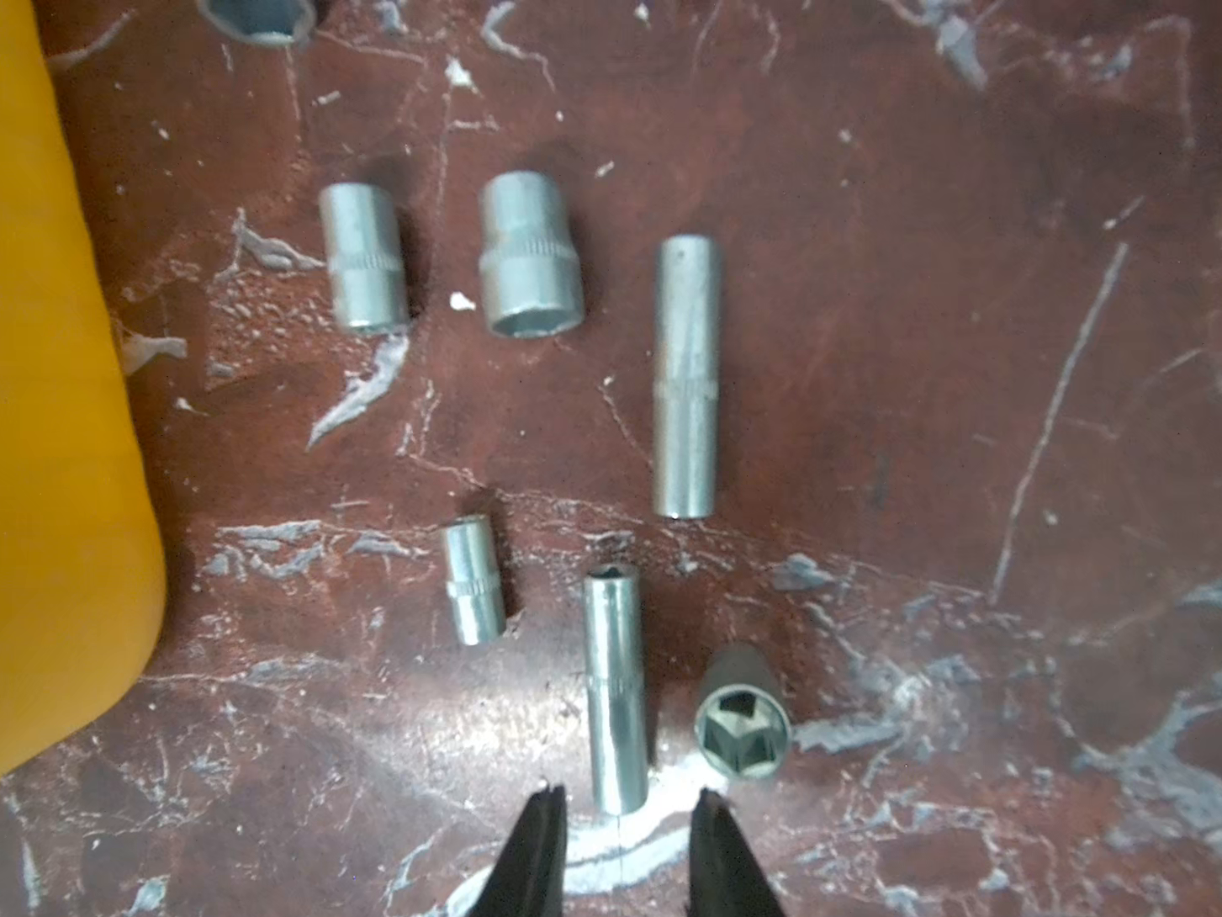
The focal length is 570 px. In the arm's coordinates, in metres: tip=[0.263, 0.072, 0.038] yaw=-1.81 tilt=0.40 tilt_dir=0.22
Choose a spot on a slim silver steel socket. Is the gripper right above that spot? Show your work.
Slim silver steel socket: at (469, 541)
Spot straight below the gripper: (645, 751)
Error right in the image ≈ -0.036 m
Error up in the image ≈ 0.040 m
Image right, in the arm's axes = (cos(yaw), sin(yaw)) = (cos(-1.81), sin(-1.81)) = (-0.237, -0.972)
Image up, in the arm's axes = (-sin(yaw), cos(yaw)) = (0.972, -0.237)
Move = error right · image right + error up · image up = -0.036 · (-0.237, -0.972) + 0.040 · (0.972, -0.237) = (0.047, 0.026) m
New position = tip + move = (0.263, 0.072) + (0.047, 0.026) = (0.310, 0.098) m
Distance to move = √(0.047² + 0.026²) = 0.054 m
Lined up (within 0.02 m)? 0.054 ≥ 0.02, so no
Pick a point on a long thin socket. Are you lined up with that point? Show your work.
Long thin socket: at (615, 675)
Spot straight below the gripper: (645, 751)
Error right in the image ≈ -0.006 m
Error up in the image ≈ 0.016 m
Image right, in the arm's axes = (cos(yaw), sin(yaw)) = (cos(-1.81), sin(-1.81)) = (-0.237, -0.972)
Image up, in the arm's axes = (-sin(yaw), cos(yaw)) = (0.972, -0.237)
Move = error right · image right + error up · image up = -0.006 · (-0.237, -0.972) + 0.016 · (0.972, -0.237) = (0.017, 0.002) m
New position = tip + move = (0.263, 0.072) + (0.017, 0.002) = (0.280, 0.074) m
Distance to move = √(0.017² + 0.002²) = 0.017 m
Lined up (within 0.02 m)? 0.017 < 0.02, so yes
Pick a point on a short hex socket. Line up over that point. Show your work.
Short hex socket: at (531, 261)
Spot straight below the gripper: (645, 751)
Error right in the image ≈ -0.018 m
Error up in the image ≈ 0.088 m
Image right, in the arm's axes = (cos(yaw), sin(yaw)) = (cos(-1.81), sin(-1.81)) = (-0.237, -0.972)
Image up, in the arm's axes = (-sin(yaw), cos(yaw)) = (0.972, -0.237)
Move = error right · image right + error up · image up = -0.018 · (-0.237, -0.972) + 0.088 · (0.972, -0.237) = (0.090, -0.003) m
New position = tip + move = (0.263, 0.072) + (0.090, -0.003) = (0.353, 0.069) m
Distance to move = √(0.090² + (-0.003)²) = 0.090 m
Lined up already (within 0.02 m)? 0.090 ≥ 0.02, so no
